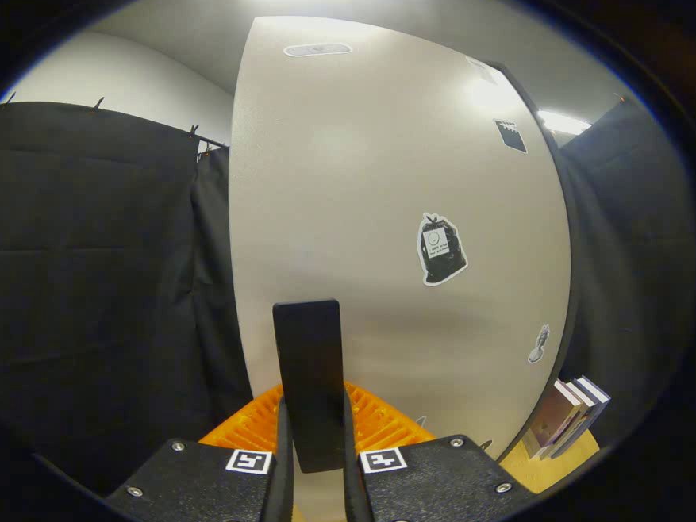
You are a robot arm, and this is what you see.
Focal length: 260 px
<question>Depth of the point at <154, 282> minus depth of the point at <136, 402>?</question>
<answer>That's about 23.4 cm.</answer>
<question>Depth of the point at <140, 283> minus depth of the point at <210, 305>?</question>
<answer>That's about -18.4 cm.</answer>
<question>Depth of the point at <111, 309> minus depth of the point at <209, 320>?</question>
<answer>That's about -29.8 cm.</answer>
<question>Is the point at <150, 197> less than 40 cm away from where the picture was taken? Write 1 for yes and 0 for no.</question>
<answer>0</answer>
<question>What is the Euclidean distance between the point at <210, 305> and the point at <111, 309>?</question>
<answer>Estimated: 39.6 cm.</answer>
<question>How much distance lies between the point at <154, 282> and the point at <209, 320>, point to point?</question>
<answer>Straight line: 27.5 cm.</answer>
